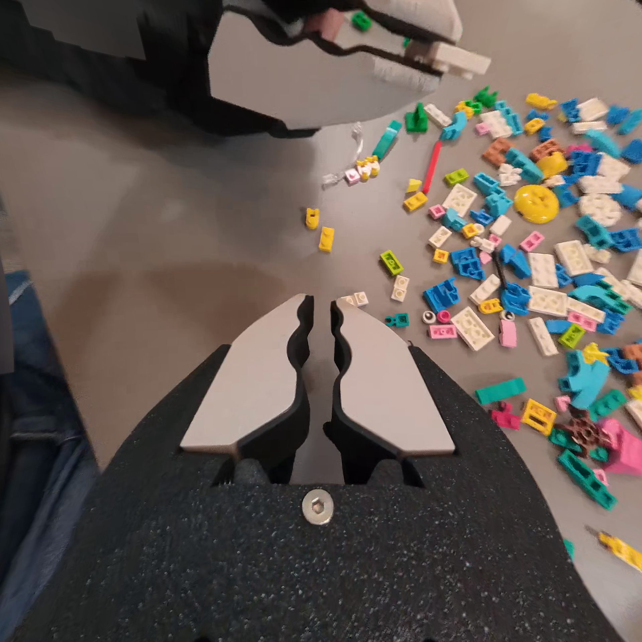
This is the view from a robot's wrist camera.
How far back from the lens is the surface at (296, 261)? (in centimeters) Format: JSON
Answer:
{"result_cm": 17.9}
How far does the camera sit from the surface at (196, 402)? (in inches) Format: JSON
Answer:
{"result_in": 2.9}
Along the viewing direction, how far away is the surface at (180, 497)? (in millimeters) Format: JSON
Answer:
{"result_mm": 54}
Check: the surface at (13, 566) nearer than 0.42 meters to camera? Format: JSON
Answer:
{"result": true}
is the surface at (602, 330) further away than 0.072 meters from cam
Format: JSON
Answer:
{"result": true}
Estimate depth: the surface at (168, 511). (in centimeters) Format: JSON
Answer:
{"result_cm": 4.8}
